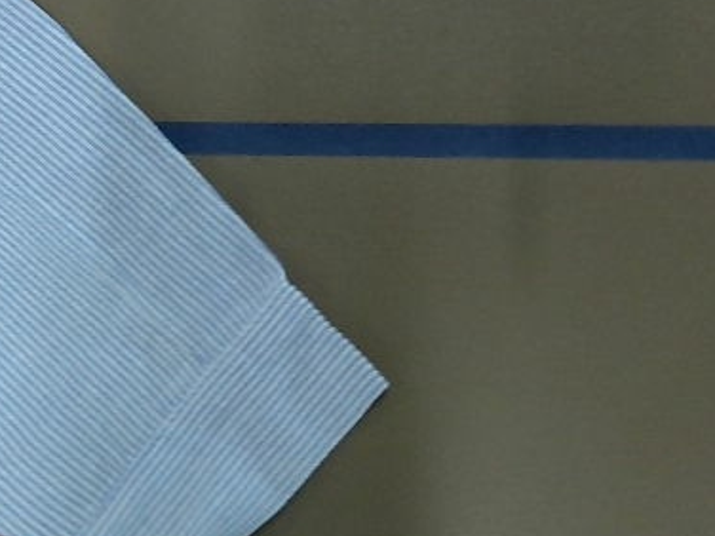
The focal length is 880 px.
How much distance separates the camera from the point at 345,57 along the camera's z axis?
26.4 cm

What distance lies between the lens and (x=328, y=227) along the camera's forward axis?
0.268 meters

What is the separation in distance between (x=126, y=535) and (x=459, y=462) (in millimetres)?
105

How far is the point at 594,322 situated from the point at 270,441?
0.103 metres

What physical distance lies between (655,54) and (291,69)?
105 millimetres

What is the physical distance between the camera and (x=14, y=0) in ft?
0.872

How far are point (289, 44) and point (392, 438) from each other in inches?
4.87

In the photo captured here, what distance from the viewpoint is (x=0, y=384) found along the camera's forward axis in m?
0.270

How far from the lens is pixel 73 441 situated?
0.268 m

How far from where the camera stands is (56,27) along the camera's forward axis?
26.6 cm

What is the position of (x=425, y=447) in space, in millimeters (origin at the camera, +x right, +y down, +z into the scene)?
(20, 55, 271)

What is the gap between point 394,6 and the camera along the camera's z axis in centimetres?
26.2

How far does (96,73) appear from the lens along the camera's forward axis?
266mm

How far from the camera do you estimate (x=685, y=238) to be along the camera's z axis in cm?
26.4

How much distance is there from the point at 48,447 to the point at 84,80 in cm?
11.5

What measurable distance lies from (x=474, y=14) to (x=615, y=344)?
0.106 meters

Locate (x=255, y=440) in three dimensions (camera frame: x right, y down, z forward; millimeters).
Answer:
(-31, 53, 268)

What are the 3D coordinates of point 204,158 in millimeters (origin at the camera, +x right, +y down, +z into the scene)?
(-47, -34, 269)
